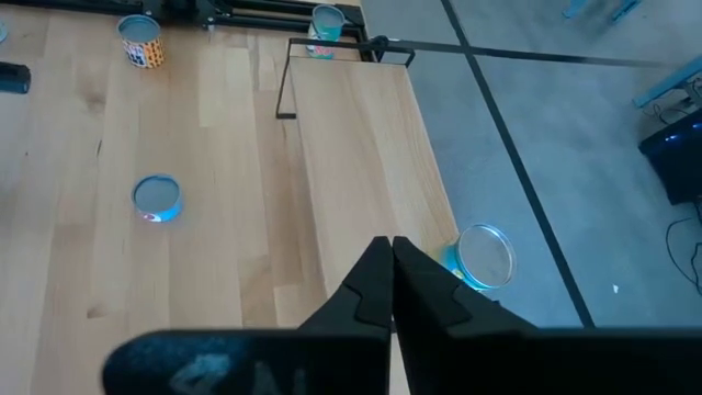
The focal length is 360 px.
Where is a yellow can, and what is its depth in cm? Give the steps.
Pixel: (137, 27)
Edges: (123, 44), (160, 38)
Span in pixels = √((160 − 123)² + (44 − 38)²) = 37 px
Physical span ≈ 5.9 cm
Depth = focal length × physical span ÷ span in pixels = 360 × 5.9 ÷ 37 = 57.4 cm
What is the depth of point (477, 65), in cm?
232.1
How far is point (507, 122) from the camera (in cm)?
215.7
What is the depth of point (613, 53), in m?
2.87
